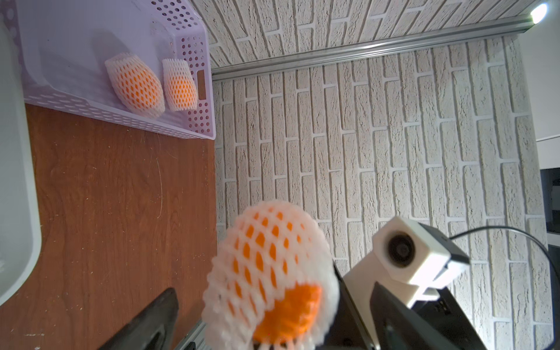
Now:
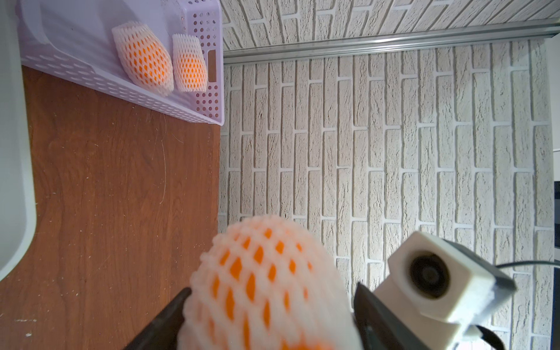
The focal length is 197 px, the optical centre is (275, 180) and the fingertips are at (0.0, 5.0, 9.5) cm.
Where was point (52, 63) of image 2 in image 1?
[52, 99]
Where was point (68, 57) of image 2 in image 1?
[65, 94]
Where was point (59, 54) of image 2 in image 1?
[57, 92]
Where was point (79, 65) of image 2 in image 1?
[75, 100]
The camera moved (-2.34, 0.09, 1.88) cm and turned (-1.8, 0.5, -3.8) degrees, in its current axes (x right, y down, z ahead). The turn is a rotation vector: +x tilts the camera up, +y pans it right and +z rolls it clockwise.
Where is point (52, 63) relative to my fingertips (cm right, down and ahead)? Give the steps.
In image 1: (52, 99)
Lens distortion: small, but non-square pixels can throw off triangulation
Depth by eye ≈ 17.9 cm
Right of the camera ≈ -20.3 cm
Down from the camera ≈ -10.1 cm
From the fingertips = (right, down, depth) - fingertips = (-20.3, -10.1, 17.9) - (0.0, 5.0, 9.5) = (-20.3, -15.1, 8.4) cm
Between the fingers? no
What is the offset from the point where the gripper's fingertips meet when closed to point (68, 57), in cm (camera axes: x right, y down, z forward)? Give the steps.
In image 1: (65, 94)
Lens distortion: small, but non-square pixels can throw off triangulation
Depth by eye ≈ 16.8 cm
Right of the camera ≈ -17.7 cm
Down from the camera ≈ -9.9 cm
From the fingertips = (right, down, depth) - fingertips = (-17.7, -9.9, 16.8) - (0.0, 5.0, 9.5) = (-17.7, -14.9, 7.3) cm
Between the fingers? no
